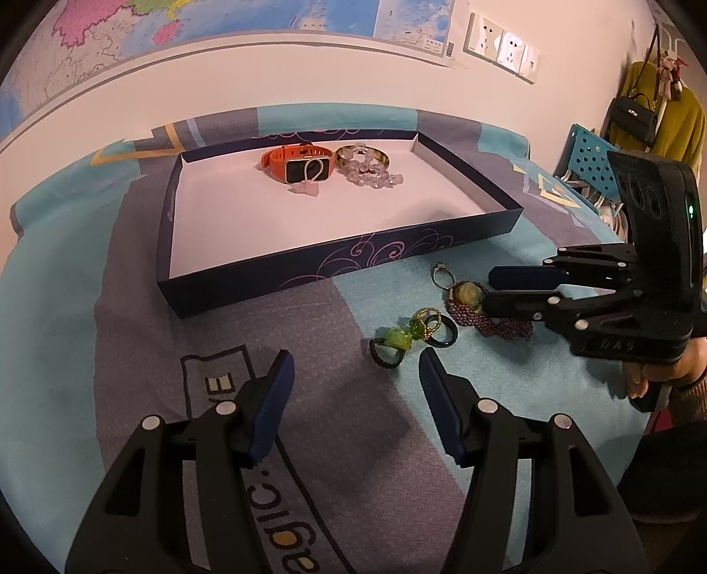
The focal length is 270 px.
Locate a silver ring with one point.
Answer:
(442, 275)

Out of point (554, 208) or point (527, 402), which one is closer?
point (527, 402)

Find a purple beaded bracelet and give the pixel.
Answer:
(504, 329)

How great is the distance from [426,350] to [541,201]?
357 mm

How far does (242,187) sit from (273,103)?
16.8cm

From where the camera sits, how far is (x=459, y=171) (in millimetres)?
281

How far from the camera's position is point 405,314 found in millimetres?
160

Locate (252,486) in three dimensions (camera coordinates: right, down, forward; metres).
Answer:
(-0.044, 0.086, 0.086)

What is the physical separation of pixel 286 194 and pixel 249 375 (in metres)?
0.16

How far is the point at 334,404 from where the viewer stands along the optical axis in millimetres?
120

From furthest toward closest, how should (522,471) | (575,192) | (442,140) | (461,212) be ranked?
(575,192) > (442,140) > (461,212) > (522,471)

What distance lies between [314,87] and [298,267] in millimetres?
302

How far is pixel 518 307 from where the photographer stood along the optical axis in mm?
142

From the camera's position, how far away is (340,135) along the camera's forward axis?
0.28 m

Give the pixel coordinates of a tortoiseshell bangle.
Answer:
(363, 152)

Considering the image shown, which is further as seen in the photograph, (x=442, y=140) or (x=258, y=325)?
(x=442, y=140)

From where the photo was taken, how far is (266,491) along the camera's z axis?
8.6cm

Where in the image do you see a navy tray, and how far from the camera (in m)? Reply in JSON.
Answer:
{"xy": [397, 251], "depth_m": 0.180}

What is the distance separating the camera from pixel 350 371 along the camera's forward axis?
133 millimetres

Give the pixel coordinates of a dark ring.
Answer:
(442, 337)

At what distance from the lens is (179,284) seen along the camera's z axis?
0.382ft

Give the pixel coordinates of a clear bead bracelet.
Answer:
[376, 172]

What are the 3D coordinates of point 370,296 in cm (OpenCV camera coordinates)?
(0.9, 0.7, 16.6)
